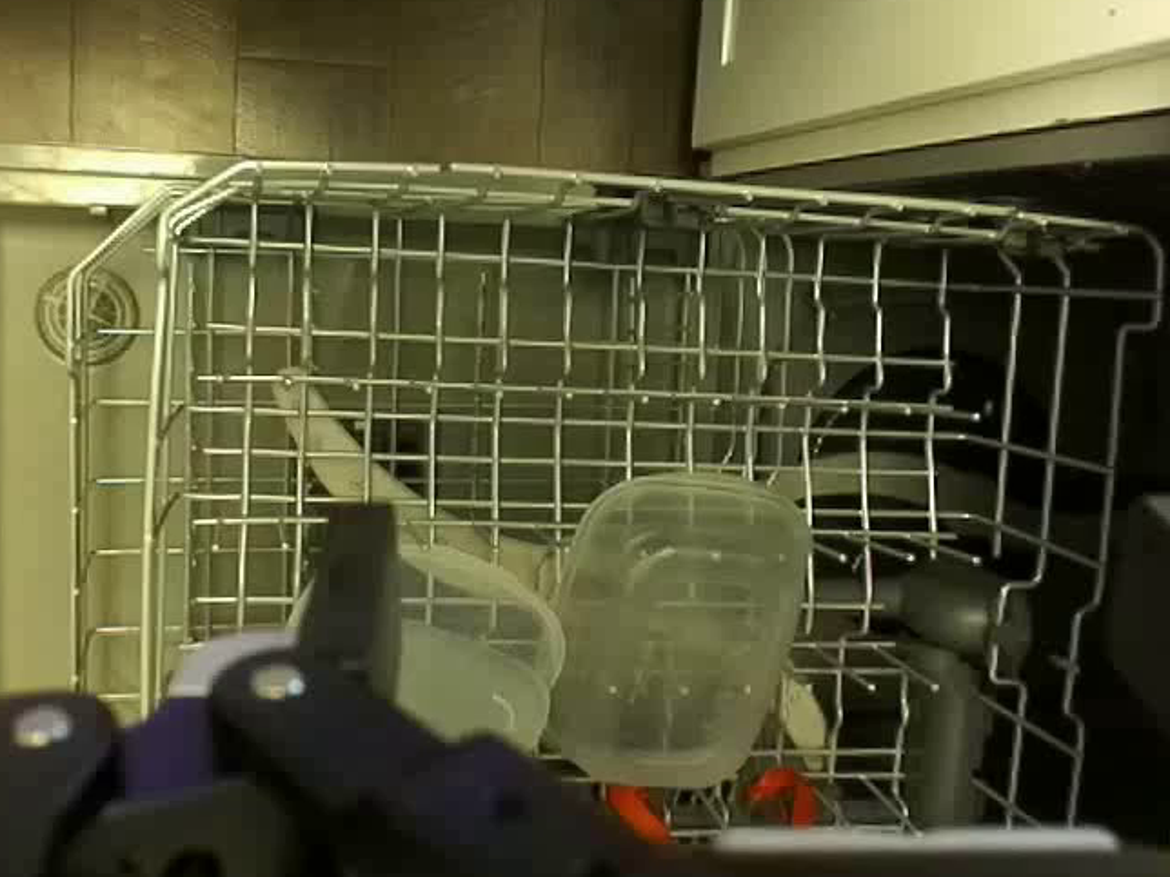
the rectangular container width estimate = 5.5 in.
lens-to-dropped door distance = 43.9 in.
